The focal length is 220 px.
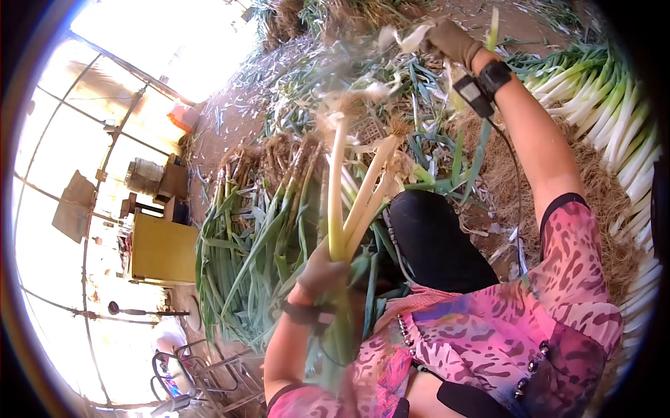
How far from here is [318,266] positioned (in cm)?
37.5

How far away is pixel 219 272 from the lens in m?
0.81

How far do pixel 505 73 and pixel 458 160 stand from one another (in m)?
0.38

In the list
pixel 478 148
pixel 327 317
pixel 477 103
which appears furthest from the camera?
pixel 478 148

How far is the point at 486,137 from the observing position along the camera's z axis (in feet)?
1.61

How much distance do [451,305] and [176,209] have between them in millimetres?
2899

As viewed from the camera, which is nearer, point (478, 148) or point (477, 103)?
point (477, 103)

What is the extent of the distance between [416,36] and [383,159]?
10.24 inches

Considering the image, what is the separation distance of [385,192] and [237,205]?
0.80 m

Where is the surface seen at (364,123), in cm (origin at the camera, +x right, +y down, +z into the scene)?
(10.6, -37.8, 87.0)

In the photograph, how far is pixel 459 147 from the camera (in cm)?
49.8

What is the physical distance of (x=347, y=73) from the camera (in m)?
1.29

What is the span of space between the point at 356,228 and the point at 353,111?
2.999ft

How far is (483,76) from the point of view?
0.21 meters

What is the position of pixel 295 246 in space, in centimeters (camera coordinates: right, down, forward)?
(-16.2, 13.1, 76.6)

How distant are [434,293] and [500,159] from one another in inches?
25.32

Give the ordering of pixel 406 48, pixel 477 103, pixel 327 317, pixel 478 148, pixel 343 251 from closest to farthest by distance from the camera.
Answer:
pixel 477 103 < pixel 406 48 < pixel 327 317 < pixel 343 251 < pixel 478 148

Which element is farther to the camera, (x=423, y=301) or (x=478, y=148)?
(x=478, y=148)

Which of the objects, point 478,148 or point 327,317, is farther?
point 478,148

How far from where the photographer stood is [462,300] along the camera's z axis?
30.7 cm

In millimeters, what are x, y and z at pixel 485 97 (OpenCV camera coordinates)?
(210, -164, 225)

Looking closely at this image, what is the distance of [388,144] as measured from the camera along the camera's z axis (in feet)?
1.40

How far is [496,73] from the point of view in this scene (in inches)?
7.33
